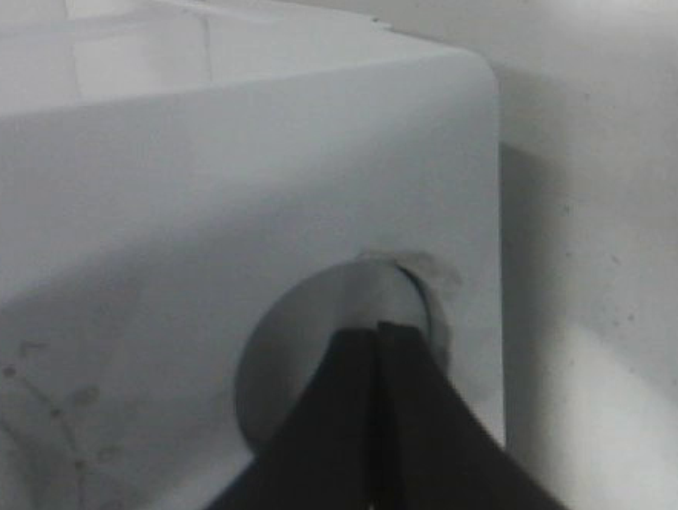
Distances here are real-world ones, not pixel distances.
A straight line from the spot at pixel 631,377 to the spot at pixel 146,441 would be 8cm long.
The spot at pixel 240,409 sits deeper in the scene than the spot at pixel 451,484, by 4cm.
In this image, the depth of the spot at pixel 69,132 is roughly 9cm.
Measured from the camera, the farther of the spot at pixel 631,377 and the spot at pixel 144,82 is the spot at pixel 631,377.
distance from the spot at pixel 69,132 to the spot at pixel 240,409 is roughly 5cm
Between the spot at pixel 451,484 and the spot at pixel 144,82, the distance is 7cm.
